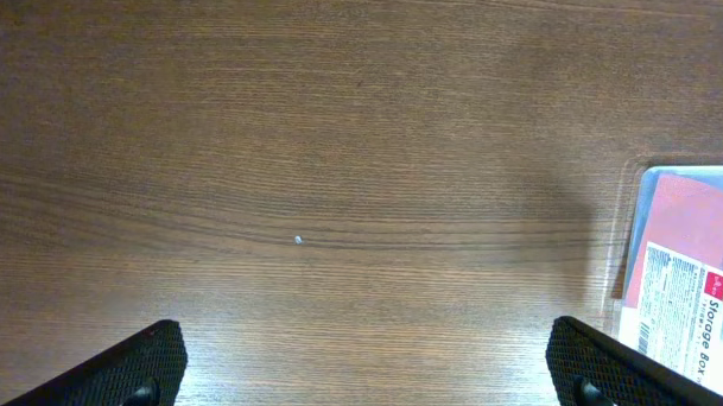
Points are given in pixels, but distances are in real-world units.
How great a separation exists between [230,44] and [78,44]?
0.335ft

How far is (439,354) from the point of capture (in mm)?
286

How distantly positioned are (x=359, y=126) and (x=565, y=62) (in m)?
0.144

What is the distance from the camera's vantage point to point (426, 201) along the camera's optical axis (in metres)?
0.268

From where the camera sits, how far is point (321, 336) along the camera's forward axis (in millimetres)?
286

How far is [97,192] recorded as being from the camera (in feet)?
0.896

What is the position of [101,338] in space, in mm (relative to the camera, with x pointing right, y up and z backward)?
(-195, -102, -290)

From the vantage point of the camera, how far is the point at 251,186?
270 millimetres

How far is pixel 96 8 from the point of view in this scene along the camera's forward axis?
0.836 ft

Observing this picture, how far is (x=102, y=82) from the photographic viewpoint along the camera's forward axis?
0.859ft

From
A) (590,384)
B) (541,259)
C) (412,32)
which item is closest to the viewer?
(590,384)

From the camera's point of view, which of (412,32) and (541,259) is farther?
(541,259)

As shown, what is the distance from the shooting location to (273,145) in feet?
0.870

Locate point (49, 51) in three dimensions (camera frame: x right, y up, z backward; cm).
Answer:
(-20.9, 10.1, -26.0)

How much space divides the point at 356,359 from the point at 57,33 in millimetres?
305

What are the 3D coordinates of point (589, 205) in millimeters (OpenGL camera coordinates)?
(160, -2, -266)

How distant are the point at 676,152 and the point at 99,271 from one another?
417 mm

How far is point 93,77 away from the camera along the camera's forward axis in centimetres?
26.1

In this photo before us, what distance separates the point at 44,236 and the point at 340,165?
219 millimetres

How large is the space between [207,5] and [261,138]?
9.2 centimetres

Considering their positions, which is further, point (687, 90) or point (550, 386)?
point (550, 386)

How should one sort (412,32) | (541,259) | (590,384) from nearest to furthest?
(590,384) < (412,32) < (541,259)
